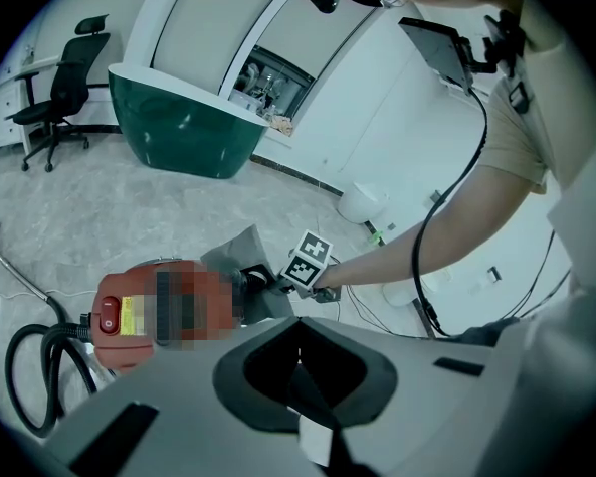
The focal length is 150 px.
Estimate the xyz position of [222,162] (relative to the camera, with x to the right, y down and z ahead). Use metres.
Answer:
(-0.556, -0.570, 1.004)

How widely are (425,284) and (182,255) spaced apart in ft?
5.457

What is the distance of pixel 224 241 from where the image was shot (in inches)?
32.12

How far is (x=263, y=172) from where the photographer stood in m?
1.602

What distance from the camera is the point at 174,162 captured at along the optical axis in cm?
84.3

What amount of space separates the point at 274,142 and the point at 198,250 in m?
1.463

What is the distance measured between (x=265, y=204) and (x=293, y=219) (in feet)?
0.899

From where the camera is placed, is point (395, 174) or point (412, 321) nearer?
point (412, 321)

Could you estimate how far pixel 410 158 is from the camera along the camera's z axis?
5.833 feet

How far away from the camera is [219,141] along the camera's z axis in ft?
2.791

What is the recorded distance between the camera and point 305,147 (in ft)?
5.639

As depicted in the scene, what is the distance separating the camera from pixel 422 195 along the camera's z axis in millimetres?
1671

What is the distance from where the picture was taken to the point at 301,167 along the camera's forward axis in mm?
1926

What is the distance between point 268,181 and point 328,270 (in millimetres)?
1428

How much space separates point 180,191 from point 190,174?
0.230m

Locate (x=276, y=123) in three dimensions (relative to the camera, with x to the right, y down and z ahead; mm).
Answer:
(-224, -1255, 1434)

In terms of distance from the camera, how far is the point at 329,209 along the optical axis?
6.188 ft

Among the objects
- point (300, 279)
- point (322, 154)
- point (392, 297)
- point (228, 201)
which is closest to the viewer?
point (300, 279)

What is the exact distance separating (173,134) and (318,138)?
1.523 meters

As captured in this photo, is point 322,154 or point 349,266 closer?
point 349,266

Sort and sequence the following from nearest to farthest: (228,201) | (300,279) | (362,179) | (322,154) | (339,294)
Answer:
(300,279)
(339,294)
(228,201)
(322,154)
(362,179)

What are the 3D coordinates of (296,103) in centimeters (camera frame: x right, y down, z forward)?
(-0.6, -157.4, 144.8)

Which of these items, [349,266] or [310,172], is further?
[310,172]
